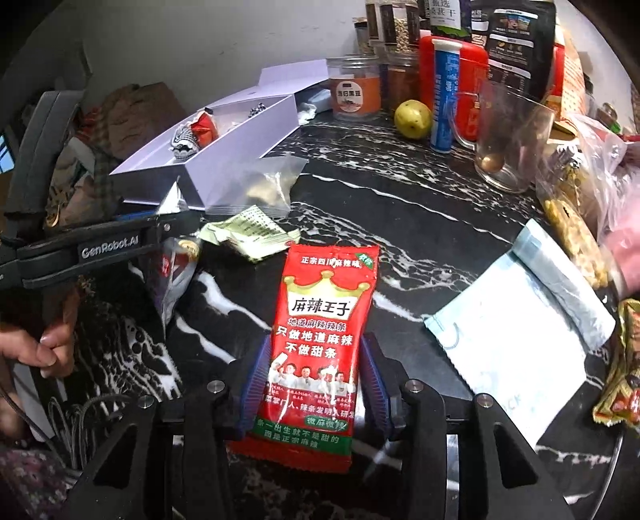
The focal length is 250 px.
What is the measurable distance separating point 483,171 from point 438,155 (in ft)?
0.205

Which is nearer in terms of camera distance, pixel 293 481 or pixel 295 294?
pixel 293 481

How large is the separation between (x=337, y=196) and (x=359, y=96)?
8.66 inches

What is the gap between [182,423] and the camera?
0.061m

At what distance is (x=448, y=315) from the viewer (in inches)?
5.08

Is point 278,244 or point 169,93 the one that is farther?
point 169,93

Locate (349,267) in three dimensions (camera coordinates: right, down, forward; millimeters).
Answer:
(20, -3, 148)

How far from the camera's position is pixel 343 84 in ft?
0.941

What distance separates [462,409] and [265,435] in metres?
0.083

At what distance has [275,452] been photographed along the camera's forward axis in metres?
0.089

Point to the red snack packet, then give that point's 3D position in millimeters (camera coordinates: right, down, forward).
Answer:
(320, 352), at (2, 39, 117)

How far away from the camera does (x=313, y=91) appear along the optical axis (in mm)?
368

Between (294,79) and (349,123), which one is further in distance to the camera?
(294,79)

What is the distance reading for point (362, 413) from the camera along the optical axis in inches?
4.26

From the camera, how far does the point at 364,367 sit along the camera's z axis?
10.2cm

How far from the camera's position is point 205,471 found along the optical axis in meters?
0.041

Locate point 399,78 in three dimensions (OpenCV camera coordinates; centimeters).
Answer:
(12.6, -29.5, 27.0)

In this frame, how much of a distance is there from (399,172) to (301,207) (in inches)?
4.34
